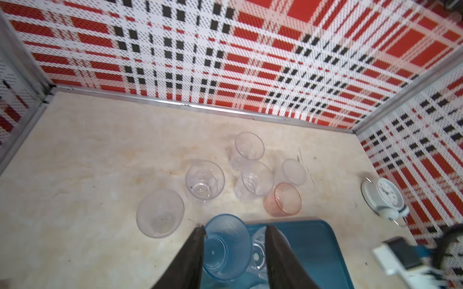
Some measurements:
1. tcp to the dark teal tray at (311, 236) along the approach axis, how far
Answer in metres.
0.226 m
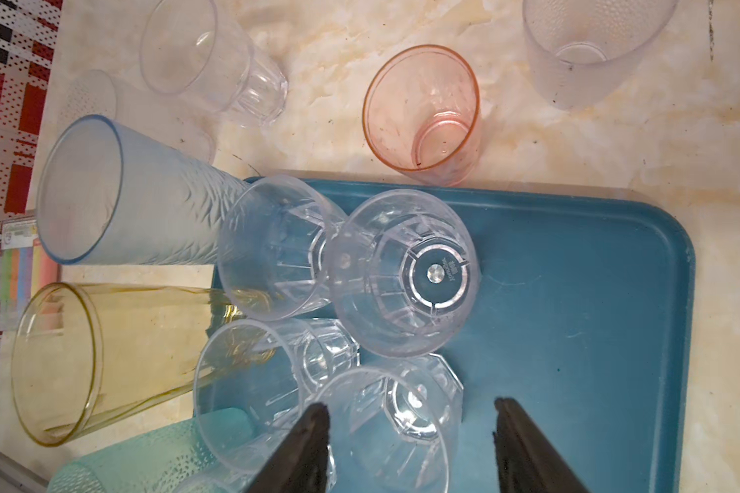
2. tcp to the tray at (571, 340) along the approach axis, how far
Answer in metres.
0.116 m
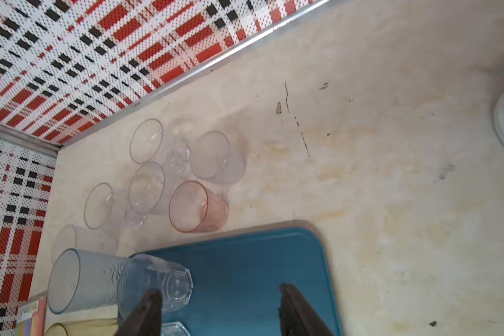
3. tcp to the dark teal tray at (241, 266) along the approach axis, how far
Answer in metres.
0.206 m
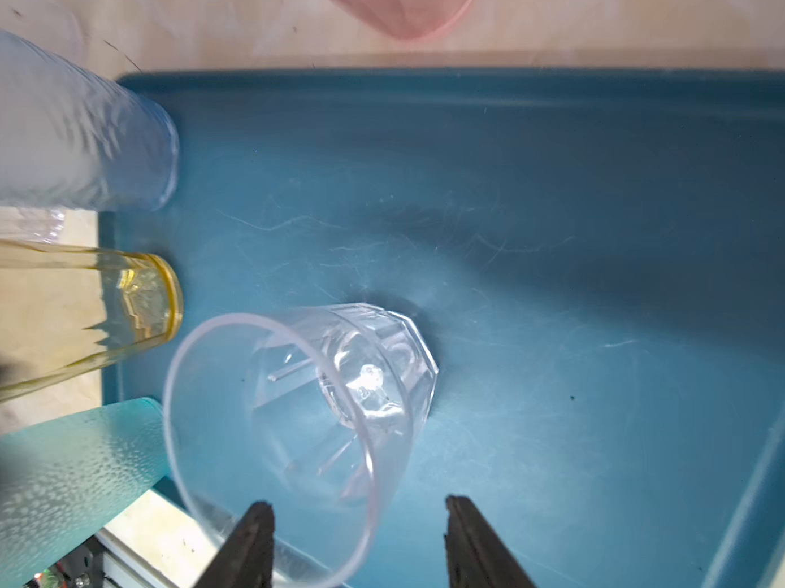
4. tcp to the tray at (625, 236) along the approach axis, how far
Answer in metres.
0.081 m
